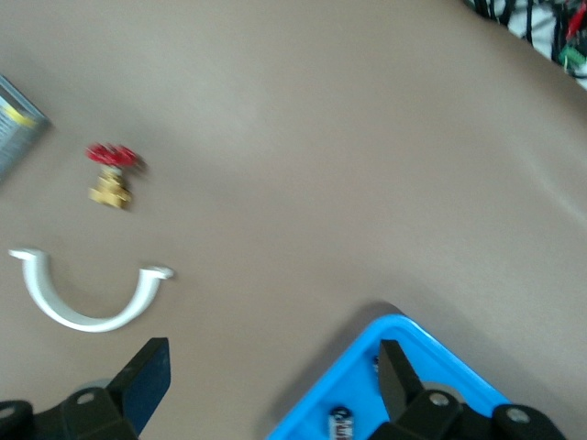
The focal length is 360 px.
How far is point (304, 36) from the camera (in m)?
0.427
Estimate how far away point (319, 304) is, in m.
0.451
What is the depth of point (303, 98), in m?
0.433
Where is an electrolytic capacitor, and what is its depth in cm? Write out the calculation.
Position in the image: (341, 423)
Edges: (329, 423), (353, 423)
Size in pixels = 353 − 329 = 24 px
Real size ≈ 3.0 cm
Depth = focal length × real size / size in pixels = 360 × 3.0 / 24 = 45.0 cm
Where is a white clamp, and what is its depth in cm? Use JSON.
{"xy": [35, 260], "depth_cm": 45.1}
